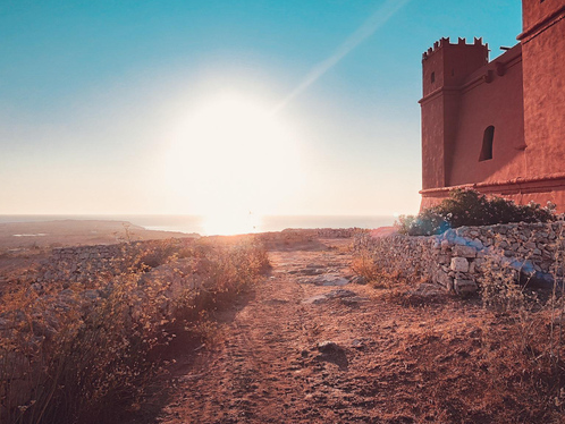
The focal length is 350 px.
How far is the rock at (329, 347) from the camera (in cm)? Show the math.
Endpoints: (317, 349), (339, 345)
Actual size ≈ 32.2 cm
Size in pixels = sqrt((339 - 317)^2 + (349 - 345)^2) = 22 px
Depth = focal length * actual size / size in pixels = 350 * 32.2 / 22 = 512.3 cm
